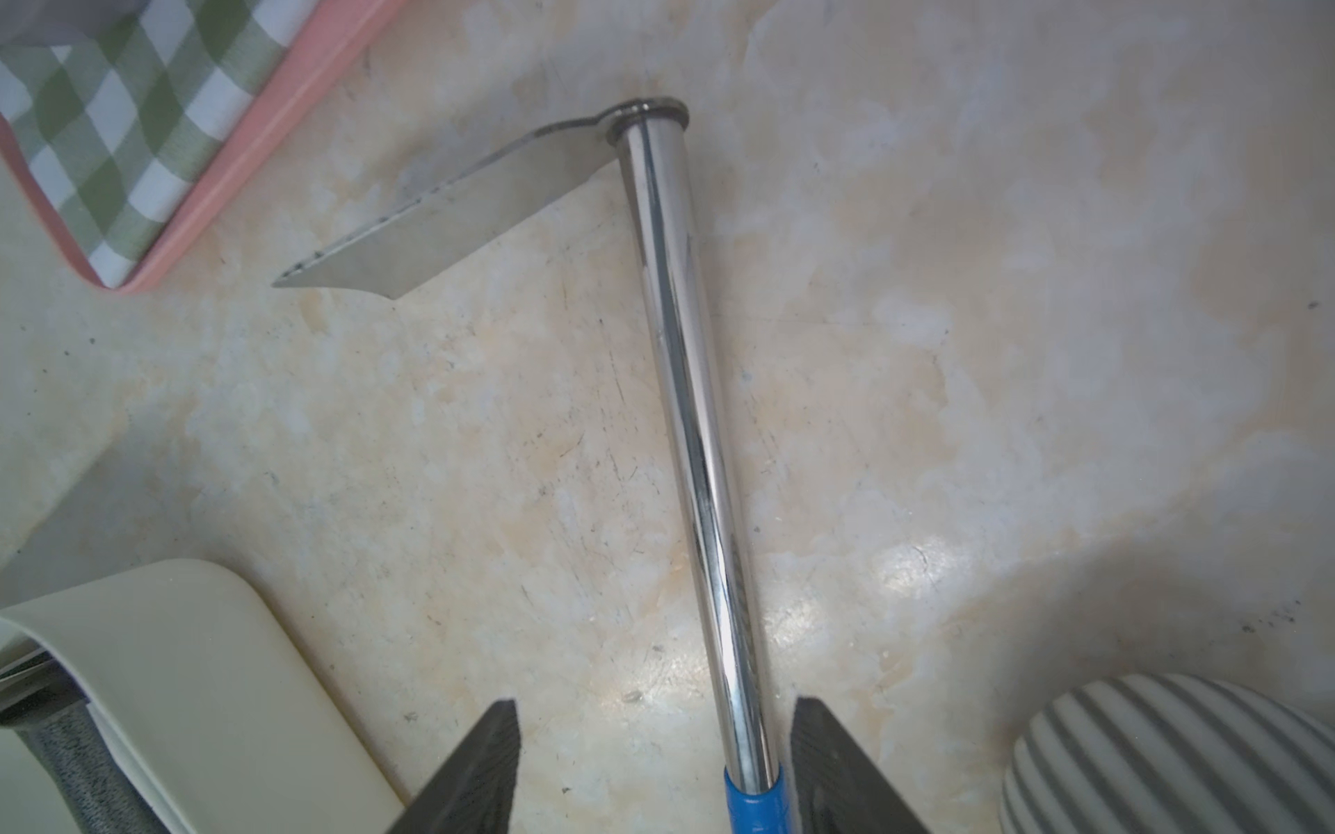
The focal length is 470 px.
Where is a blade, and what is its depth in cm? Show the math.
Position in the image: (396, 253)
Endpoints: (335, 287), (605, 135)
Span in the image = √((605 - 335)² + (287 - 135)²) = 310 px
True span ≈ 11.6 cm
Depth = focal length · true span / span in the image = 470 · 11.6 / 310 = 17.6 cm
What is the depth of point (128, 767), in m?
0.19
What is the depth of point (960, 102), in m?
0.15
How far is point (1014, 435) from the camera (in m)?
0.16
